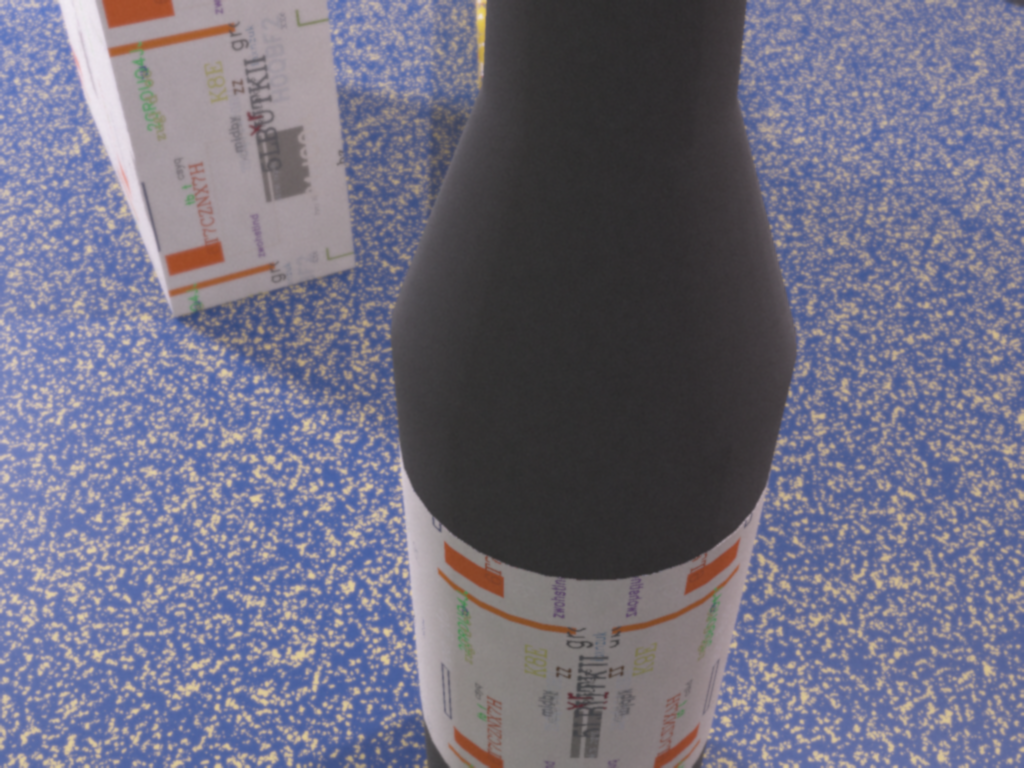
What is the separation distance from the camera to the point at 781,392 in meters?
0.168

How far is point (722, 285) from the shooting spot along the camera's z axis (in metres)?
0.152

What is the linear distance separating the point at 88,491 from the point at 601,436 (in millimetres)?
223

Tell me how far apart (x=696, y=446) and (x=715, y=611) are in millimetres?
45

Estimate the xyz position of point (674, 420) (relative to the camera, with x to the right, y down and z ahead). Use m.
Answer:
(0.021, 0.005, 0.156)

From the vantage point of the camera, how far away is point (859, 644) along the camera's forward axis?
0.989ft

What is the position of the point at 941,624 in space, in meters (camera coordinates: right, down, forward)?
(0.109, 0.061, 0.306)

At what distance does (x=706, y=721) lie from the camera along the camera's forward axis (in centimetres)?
22.6

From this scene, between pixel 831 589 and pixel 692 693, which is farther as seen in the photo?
pixel 831 589

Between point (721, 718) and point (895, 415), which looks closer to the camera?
point (721, 718)

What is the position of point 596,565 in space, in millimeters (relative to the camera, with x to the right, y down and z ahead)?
(12, 26, 171)

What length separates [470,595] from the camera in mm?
186

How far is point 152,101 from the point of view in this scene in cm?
33.7

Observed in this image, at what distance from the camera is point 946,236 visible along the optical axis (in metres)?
0.422

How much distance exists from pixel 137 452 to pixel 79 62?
183mm

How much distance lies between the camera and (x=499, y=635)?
0.189 metres

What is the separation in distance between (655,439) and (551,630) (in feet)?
0.139

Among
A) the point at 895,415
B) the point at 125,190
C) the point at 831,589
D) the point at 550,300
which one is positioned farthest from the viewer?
the point at 125,190

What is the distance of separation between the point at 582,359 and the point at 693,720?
0.095 metres

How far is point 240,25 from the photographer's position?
33.4 centimetres

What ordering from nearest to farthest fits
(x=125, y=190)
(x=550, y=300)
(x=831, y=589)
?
(x=550, y=300)
(x=831, y=589)
(x=125, y=190)

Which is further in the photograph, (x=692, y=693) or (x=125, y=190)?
(x=125, y=190)

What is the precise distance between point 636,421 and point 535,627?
4.5 cm
